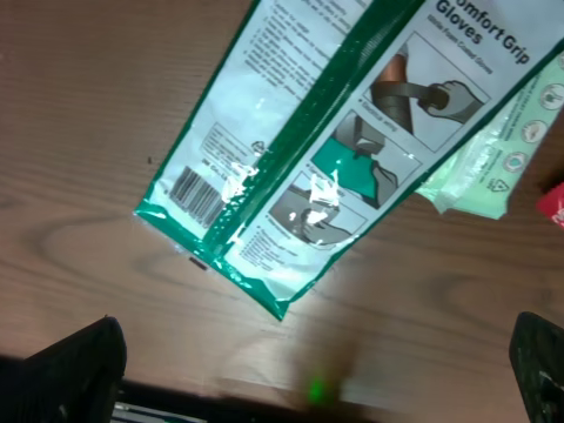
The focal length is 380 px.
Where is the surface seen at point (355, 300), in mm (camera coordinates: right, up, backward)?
(58, -70, -297)

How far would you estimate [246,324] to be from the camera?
1.095 ft

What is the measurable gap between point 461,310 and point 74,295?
33.5cm

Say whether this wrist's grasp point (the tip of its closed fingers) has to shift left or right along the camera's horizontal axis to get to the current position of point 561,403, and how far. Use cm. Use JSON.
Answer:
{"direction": "right", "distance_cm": 5.3}

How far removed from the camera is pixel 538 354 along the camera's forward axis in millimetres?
80

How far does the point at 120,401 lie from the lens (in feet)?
1.332

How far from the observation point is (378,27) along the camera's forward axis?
0.180 metres

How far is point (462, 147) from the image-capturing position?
0.665ft

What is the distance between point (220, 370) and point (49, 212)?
20.4 cm

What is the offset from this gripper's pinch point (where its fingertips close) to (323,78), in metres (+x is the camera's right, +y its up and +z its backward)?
(0.015, 0.106, -0.107)

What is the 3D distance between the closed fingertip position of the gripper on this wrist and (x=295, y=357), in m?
0.264

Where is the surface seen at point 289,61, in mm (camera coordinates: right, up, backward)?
(5, 82, -207)

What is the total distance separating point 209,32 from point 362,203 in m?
0.136

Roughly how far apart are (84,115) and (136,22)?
7.8cm

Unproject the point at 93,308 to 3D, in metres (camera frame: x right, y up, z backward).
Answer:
(-0.173, -0.090, -0.365)

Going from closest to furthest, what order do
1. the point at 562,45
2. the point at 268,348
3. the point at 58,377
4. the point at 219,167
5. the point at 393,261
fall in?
the point at 58,377 → the point at 562,45 → the point at 219,167 → the point at 393,261 → the point at 268,348

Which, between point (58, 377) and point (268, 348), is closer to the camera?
point (58, 377)

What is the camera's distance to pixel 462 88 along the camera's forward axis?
0.593 ft

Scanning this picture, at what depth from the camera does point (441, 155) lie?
20.2cm

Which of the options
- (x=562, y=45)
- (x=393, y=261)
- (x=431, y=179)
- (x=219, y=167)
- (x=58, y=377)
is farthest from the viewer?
(x=393, y=261)

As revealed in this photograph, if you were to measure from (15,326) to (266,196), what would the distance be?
0.325 meters

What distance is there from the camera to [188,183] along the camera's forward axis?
10.37 inches

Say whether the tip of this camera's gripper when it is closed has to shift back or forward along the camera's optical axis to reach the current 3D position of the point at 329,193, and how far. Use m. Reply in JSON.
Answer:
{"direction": "forward", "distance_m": 0.132}

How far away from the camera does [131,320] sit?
362 mm

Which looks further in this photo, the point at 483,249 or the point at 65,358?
the point at 483,249

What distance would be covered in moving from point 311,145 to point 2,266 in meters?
0.317
